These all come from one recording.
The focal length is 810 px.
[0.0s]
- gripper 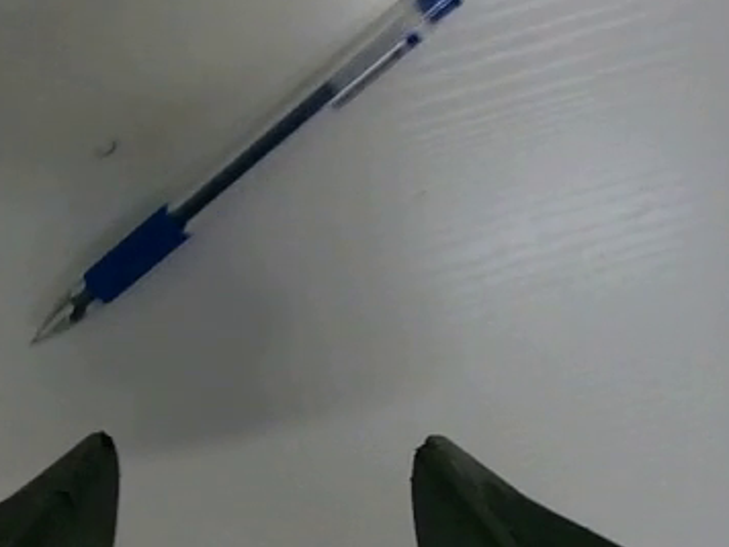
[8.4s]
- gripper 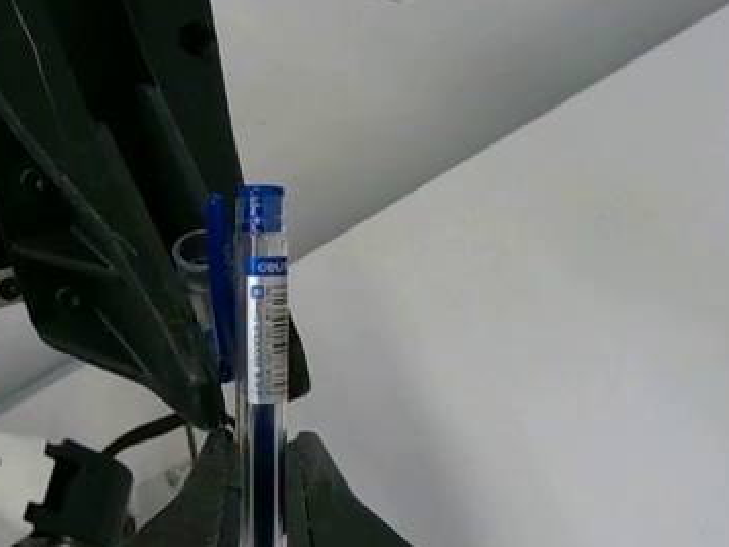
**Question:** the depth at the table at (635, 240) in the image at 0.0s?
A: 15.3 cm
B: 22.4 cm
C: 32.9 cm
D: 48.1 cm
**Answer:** B

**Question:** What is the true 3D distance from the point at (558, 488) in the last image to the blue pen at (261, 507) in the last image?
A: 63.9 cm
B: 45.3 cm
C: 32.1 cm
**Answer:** B

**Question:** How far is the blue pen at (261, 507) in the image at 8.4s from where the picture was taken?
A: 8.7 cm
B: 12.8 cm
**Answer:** B

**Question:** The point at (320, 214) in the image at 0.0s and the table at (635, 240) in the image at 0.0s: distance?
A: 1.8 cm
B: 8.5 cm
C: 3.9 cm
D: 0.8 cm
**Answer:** B

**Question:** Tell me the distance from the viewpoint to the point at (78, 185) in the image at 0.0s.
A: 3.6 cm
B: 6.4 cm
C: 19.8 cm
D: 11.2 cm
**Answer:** C

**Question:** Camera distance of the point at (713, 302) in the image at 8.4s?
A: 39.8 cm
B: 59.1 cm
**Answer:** B

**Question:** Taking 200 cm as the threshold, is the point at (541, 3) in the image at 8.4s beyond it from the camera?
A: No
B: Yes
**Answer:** A

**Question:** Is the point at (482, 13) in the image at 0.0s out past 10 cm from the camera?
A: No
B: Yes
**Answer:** B

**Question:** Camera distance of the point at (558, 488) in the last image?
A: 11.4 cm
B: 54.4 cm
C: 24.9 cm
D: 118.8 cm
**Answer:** B

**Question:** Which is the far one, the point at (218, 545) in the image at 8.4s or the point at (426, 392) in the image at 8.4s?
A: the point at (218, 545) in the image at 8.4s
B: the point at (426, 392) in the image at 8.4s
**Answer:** B

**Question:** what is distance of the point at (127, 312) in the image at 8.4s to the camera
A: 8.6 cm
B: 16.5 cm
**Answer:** B

